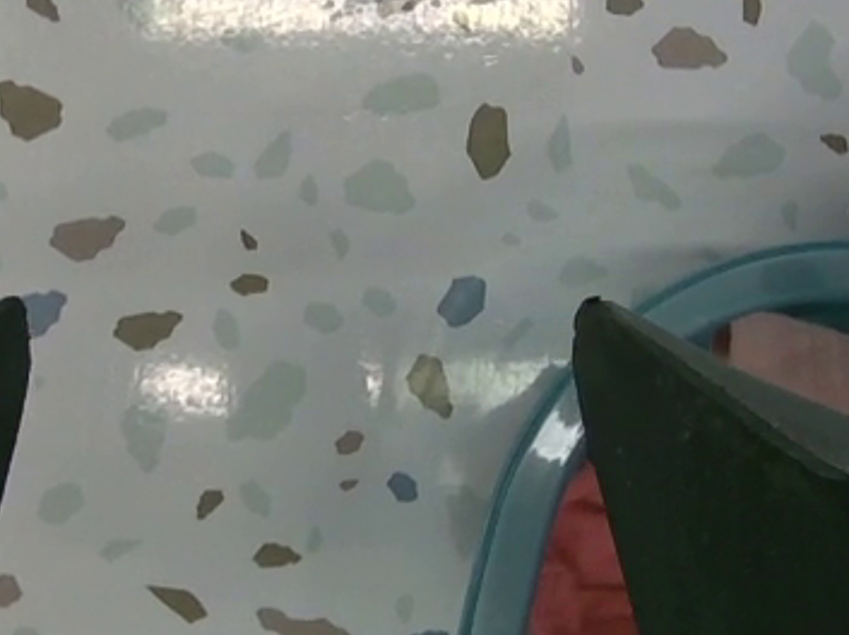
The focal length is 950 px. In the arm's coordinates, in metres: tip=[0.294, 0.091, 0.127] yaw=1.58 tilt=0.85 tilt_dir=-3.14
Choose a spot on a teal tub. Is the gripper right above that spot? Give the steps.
Teal tub: at (530, 511)
Spot straight below the gripper: (298, 263)
Offset right in the image ≈ 0.048 m
Offset up in the image ≈ -0.044 m
Image right, in the arm's axes = (cos(yaw), sin(yaw)) = (cos(1.58), sin(1.58)) = (-0.009, 1.000)
Image up, in the arm's axes = (-sin(yaw), cos(yaw)) = (-1.000, -0.009)
Move = offset right × image right + offset up × image up = 0.048 × (-0.009, 1.000) + (-0.044) × (-1.000, -0.009) = (0.044, 0.048) m
New position = tip + move = (0.294, 0.091) + (0.044, 0.048) = (0.338, 0.139) m
Distance to move = √(0.044² + 0.048²) = 0.065 m
Lined up (within 0.02 m)? 0.065 ≥ 0.02, so no
